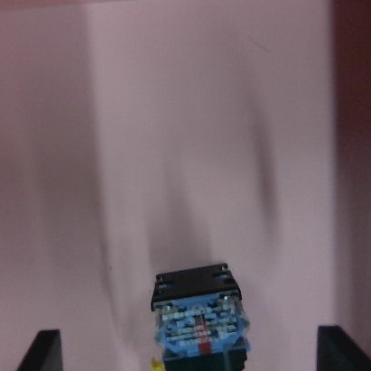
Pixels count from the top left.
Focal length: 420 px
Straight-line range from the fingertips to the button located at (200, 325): 7 mm.
